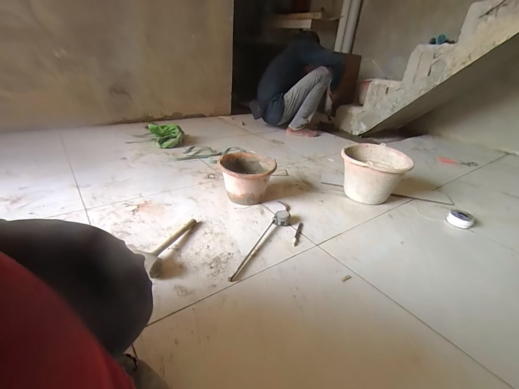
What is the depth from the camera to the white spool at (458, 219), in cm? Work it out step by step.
Edges: (447, 214), (473, 225)
Real span across the line of sight ≈ 12.0 cm
Apparent span = √((473 − 447)² + (225 − 214)²) = 28 px
Focal length ≈ 260 px
Distance = focal length × real span / apparent span = 260 × 12.0 / 28 = 111.4 cm
